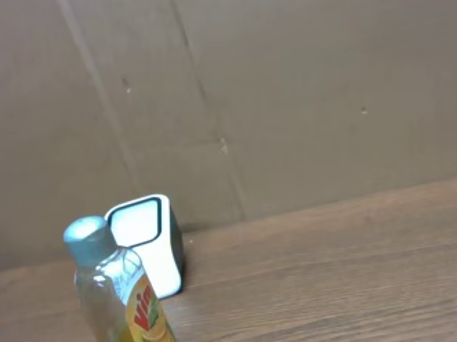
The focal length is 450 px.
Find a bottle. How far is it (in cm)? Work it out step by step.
Position in the image: (120, 304)
Edge pixels: (94, 331), (158, 301)
Size in pixels = √((158 − 94)² + (331 − 301)²) = 71 px
True size ≈ 4.9 cm
Distance = focal length × true size ÷ size in pixels = 450 × 4.9 ÷ 71 = 31.1 cm
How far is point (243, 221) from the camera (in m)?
0.662
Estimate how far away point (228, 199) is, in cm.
65.0
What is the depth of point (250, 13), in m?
0.533
